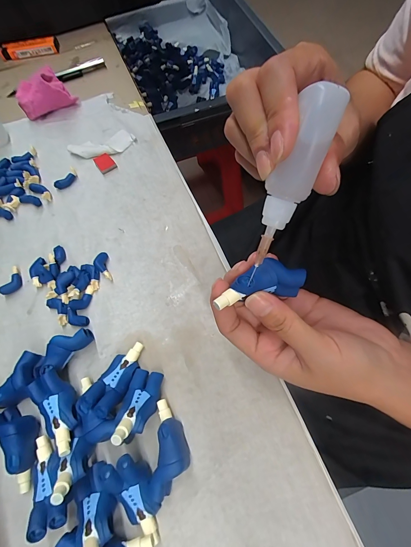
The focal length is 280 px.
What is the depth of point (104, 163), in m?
0.307
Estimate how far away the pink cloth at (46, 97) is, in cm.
34.0
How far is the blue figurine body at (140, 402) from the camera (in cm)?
19.5
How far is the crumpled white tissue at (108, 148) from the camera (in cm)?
31.9
